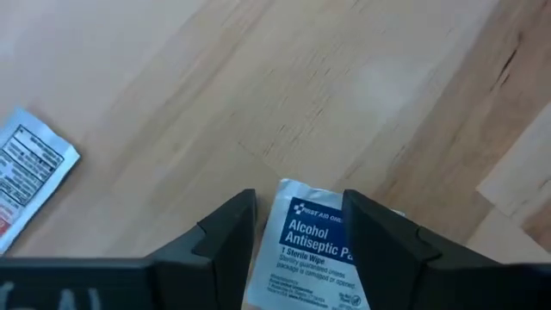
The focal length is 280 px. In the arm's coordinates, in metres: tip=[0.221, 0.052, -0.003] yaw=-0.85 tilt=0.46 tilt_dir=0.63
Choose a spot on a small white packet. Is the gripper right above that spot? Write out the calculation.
Small white packet: at (39, 158)
Going straight down, the gripper lands at: (302, 206)
Offset right in the picture ~ -0.102 m
Offset up in the picture ~ 0.019 m
Picture right, in the arm's axes = (cos(yaw), sin(yaw)) = (cos(-0.85), sin(-0.85)) = (0.660, -0.751)
Picture up, in the arm's axes = (-sin(yaw), cos(yaw)) = (0.751, 0.660)
Move = offset right * picture right + offset up * picture up = -0.102 * (0.660, -0.751) + 0.019 * (0.751, 0.660) = (-0.053, 0.089) m
Target = tip + move = (0.221, 0.052) + (-0.053, 0.089) = (0.168, 0.141) m
Distance to move = sqrt((-0.053)**2 + 0.089**2) = 0.104 m
Lined up (within 0.02 m)? 0.104 >= 0.02, so no
